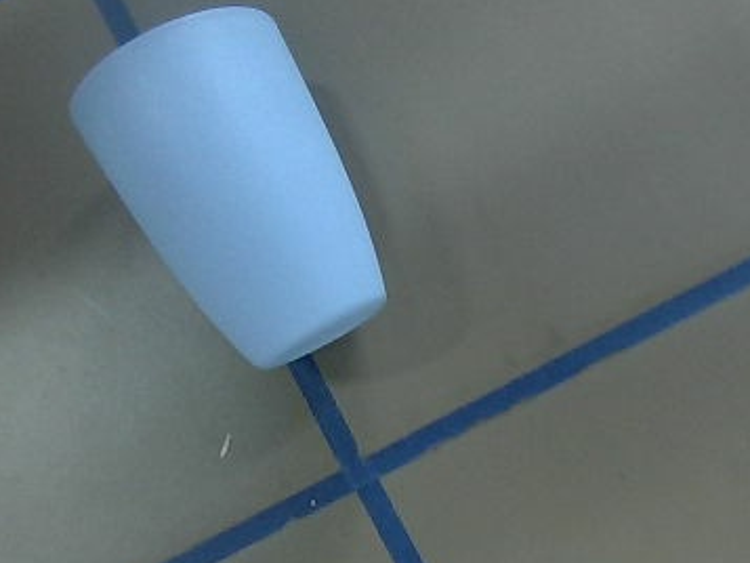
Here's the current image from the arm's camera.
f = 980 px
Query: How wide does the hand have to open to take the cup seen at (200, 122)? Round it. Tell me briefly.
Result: Close to 3 inches.
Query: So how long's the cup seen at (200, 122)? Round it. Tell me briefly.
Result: It's about 4 inches long.
